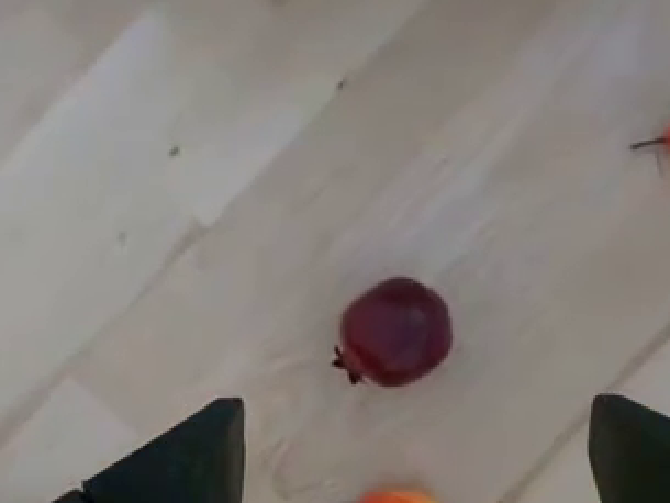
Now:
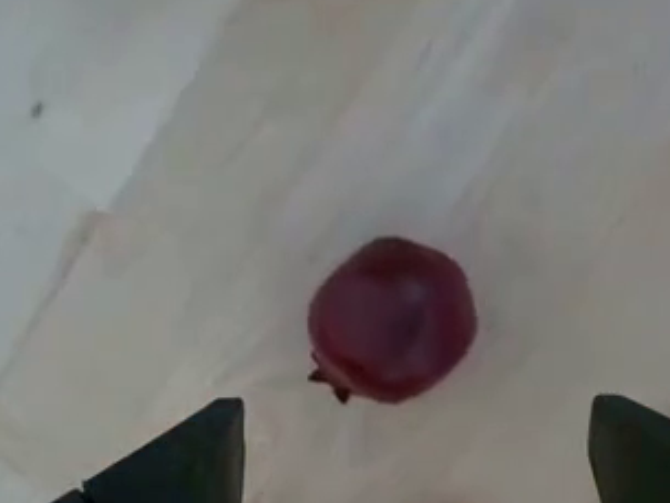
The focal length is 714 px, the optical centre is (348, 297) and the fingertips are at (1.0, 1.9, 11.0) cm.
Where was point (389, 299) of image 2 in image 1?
[399, 317]
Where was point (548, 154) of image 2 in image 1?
[517, 240]
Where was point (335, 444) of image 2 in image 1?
[338, 413]
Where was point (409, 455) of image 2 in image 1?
[389, 431]
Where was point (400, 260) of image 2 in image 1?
[410, 293]
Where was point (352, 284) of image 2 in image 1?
[375, 303]
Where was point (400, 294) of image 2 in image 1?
[406, 314]
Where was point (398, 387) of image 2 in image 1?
[394, 377]
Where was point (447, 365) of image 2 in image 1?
[428, 367]
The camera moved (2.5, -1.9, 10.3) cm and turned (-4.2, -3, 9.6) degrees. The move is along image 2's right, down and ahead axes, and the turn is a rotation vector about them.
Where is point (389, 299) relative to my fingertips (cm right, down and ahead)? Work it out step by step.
Same point in image 1: (399, 317)
Lens distortion: small
Corrected for the turn = (399, 317) rotated by (4.2, 3, -9.6) degrees = (435, 253)
Disparity in x = 435 - 389 = 46 px
Pixels from centre = 435 - 348 = 87 px
Depth = (focal length * move right - pixels from centre * move ahead) / disparity = (714 * 2.5 - 87 * 10.3) / 46 = (1785 - 896.1) / 46 = 888.9 / 46 = 19.3 cm
Right of the camera = (x - centre x) * depth / focal length = (389 - 348) * 19.3 / 714 = 1.1 cm
Down from the camera = (y - centre y) * depth / focal length = (299 - 297) * 19.3 / 714 = 0.1 cm
From the fingertips = (right, down, depth) - fingertips = (1.1, 0.1, 19.3) - (1.0, 1.9, 11.0) = (0.1, -1.8, 8.3) cm
Between the fingers? no
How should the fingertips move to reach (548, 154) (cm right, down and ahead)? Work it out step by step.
Same point in image 1: (517, 240)
Lens distortion: small
Corrected for the turn = (517, 240) rotated by (4.2, 3, -9.6) degrees = (542, 155)
Disparity in x = 542 - 548 = -6 px, too small to triangulate
Estimated depth: about 23.1 cm
Right of the camera = (x - centre x) * depth / focal length = (548 - 348) * 23.1 / 714 = 6.5 cm
Down from the camera = (y - centre y) * depth / focal length = (154 - 297) * 23.1 / 714 = -4.6 cm
From the fingertips = (right, down, depth) - fingertips = (6.5, -4.6, 23.1) - (1.0, 1.9, 11.0) = (5.5, -6.5, 12.1) cm
Between the fingers? no
